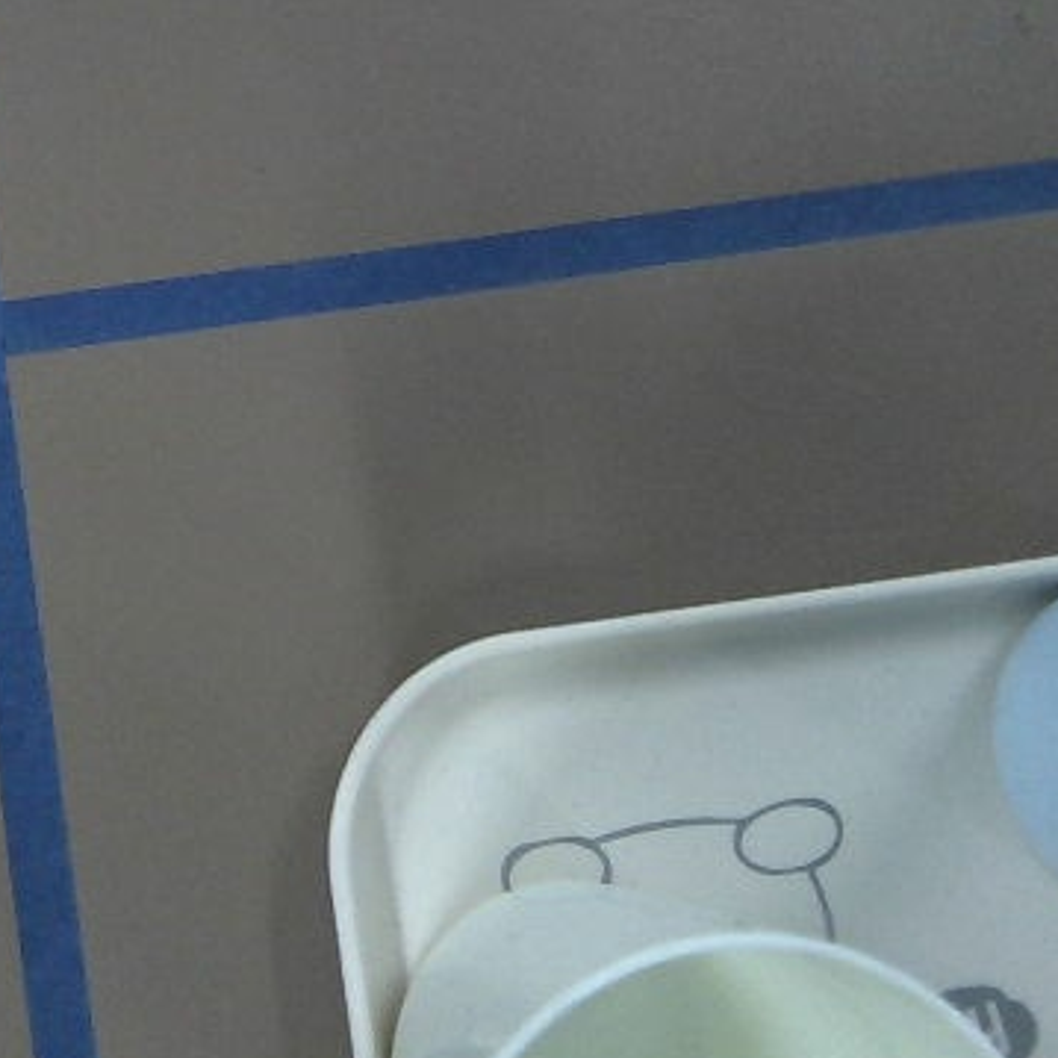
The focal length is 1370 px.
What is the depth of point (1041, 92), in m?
0.264
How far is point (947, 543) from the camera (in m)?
0.250
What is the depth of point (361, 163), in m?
0.249
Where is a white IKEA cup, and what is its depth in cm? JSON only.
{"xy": [576, 991], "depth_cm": 17.3}
